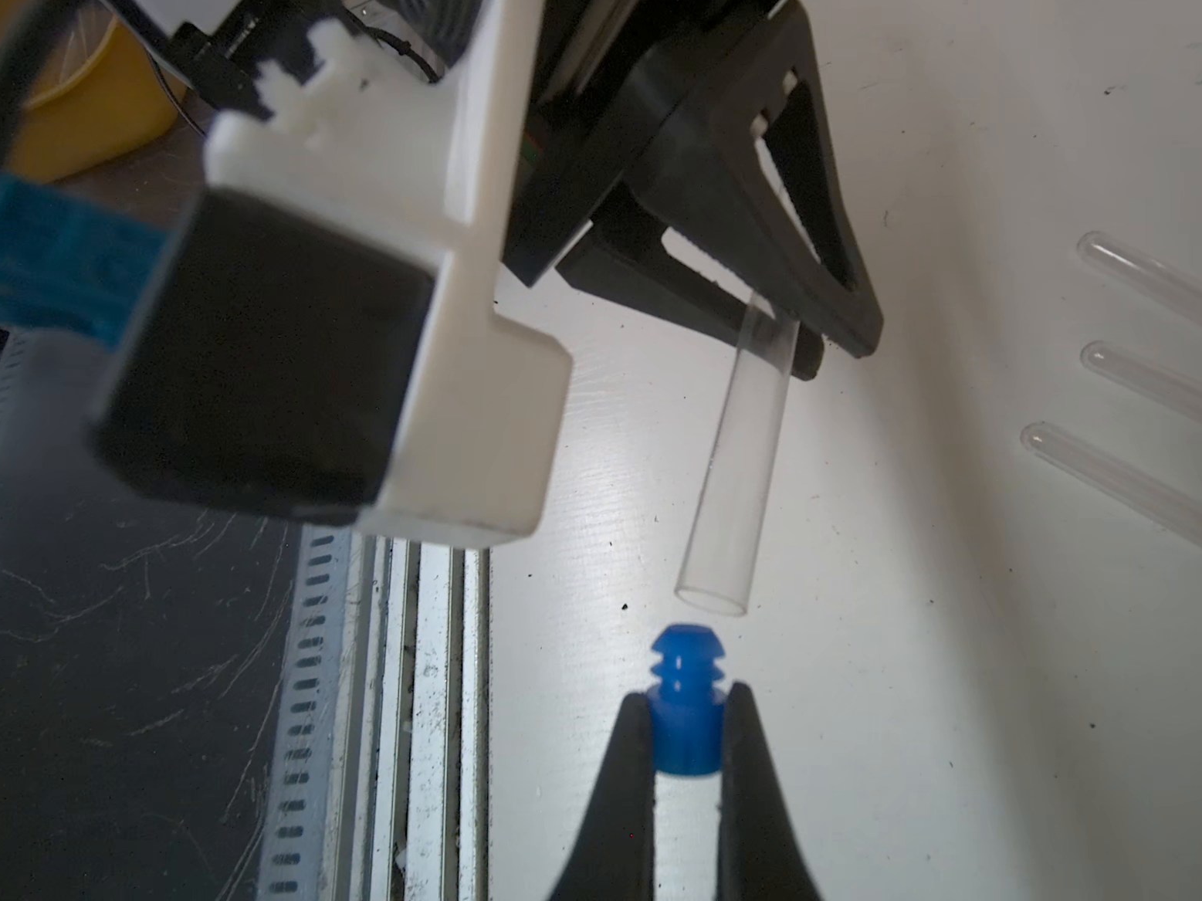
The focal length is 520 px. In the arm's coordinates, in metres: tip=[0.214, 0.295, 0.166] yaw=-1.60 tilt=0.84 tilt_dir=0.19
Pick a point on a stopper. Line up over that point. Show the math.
Stopper: pixel (684, 697)
Going straight down, the gripper lands at: (674, 724)
Error right in the picture ≈ 0.004 m
Error up in the picture ≈ 0.005 m
Picture right, in the arm's axes = (cos(yaw), sin(yaw)) = (cos(-1.60), sin(-1.60)) = (-0.029, -1.000)
Picture up, in the arm's axes = (-sin(yaw), cos(yaw)) = (1.000, -0.029)
Move = error right * picture right + error up * picture up = 0.004 * (-0.029, -1.000) + 0.005 * (1.000, -0.029) = (0.005, -0.004) m
Goal = tip + move = (0.214, 0.295) + (0.005, -0.004) = (0.219, 0.291) m
Length of the move = sqrt(0.005^2 + (-0.004)^2) = 0.006 m
Lined up to begin with (within 0.02 m)? 0.006 < 0.02, so yes
